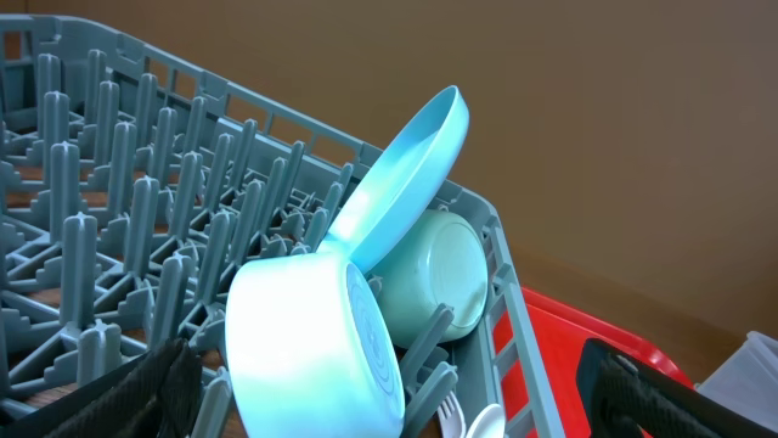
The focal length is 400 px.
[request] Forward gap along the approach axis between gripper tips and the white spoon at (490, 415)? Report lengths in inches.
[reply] 3.3
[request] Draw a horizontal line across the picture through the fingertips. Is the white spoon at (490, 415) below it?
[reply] yes
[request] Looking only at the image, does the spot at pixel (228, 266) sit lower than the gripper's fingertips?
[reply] no
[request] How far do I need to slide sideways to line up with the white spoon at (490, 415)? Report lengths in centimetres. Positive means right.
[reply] 5.9
